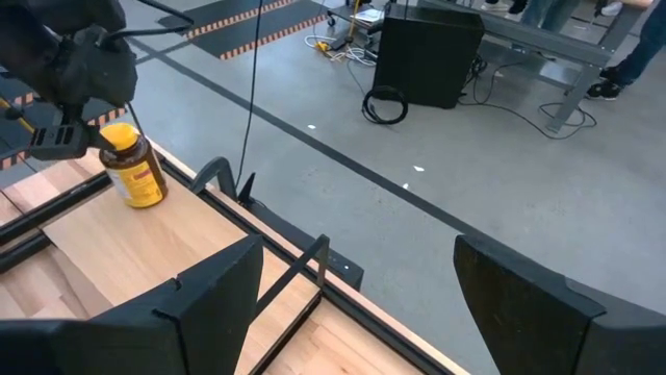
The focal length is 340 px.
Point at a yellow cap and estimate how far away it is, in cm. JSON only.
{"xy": [119, 133], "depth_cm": 48.8}
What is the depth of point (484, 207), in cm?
182.0
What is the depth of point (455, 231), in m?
1.706
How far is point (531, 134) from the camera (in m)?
2.284
